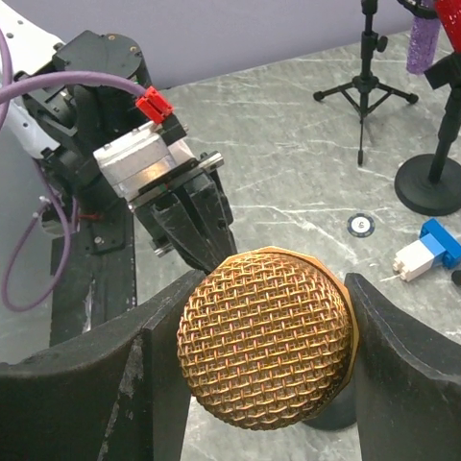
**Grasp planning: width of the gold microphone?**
~1.9in

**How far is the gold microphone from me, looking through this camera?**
~4.0in

